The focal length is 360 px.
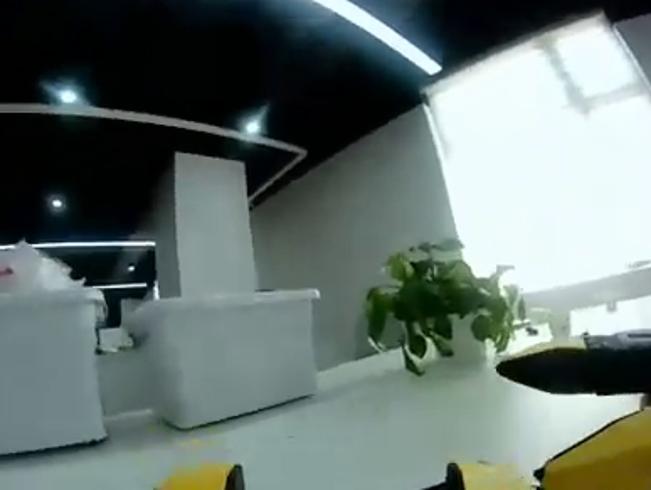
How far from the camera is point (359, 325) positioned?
3253 mm

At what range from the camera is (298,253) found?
13.175 feet

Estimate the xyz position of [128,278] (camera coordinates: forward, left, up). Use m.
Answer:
(4.935, 3.085, -0.430)

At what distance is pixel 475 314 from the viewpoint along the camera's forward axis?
78.2 centimetres

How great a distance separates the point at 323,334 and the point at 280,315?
2.98m

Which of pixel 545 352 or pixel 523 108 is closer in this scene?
pixel 545 352

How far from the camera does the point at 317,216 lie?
3.83 metres

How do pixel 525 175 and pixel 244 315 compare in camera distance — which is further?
pixel 525 175

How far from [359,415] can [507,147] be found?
2.46 meters

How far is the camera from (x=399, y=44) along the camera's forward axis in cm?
209.8

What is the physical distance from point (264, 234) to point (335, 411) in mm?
4133

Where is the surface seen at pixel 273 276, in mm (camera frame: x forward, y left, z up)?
(4362, 647, -388)

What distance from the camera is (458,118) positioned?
2.67 m

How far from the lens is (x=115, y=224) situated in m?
4.35

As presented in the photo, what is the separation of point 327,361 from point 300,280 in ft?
3.13

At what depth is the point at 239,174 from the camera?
343.5 cm

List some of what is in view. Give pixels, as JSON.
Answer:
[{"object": "white counter", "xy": [49, 474]}]

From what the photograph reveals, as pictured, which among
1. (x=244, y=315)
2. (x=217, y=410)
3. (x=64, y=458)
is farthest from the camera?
(x=244, y=315)
